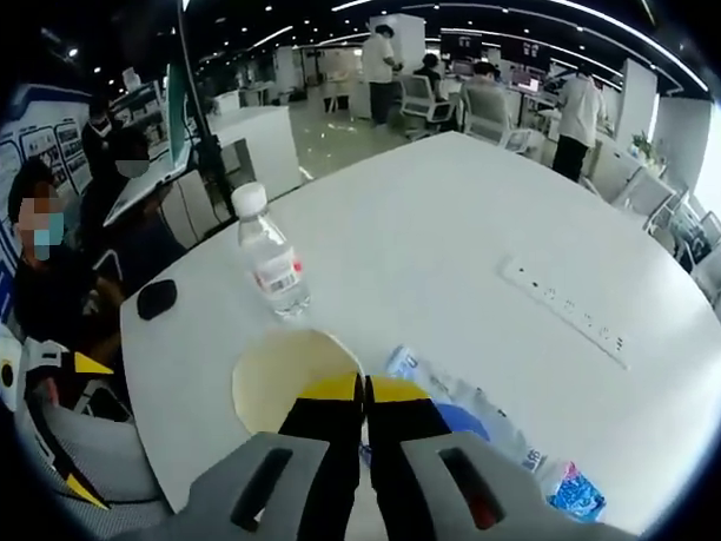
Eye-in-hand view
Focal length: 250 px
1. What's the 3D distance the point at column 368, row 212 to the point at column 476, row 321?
Around 27 centimetres.
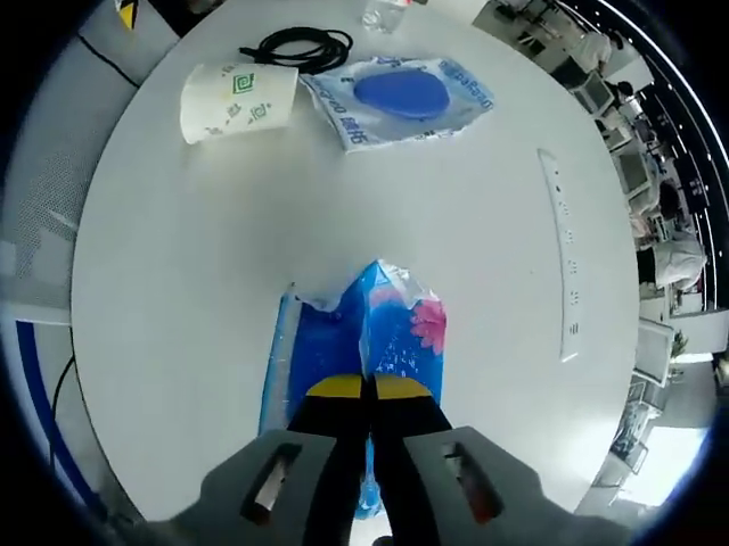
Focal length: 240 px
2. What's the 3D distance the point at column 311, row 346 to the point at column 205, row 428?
Around 13 centimetres.
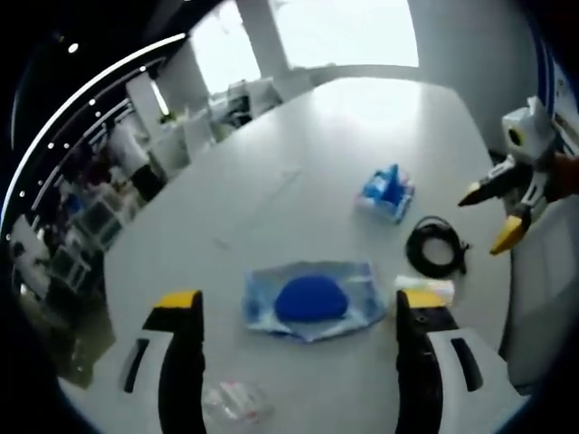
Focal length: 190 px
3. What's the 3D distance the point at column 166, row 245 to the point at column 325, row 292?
Around 45 centimetres.
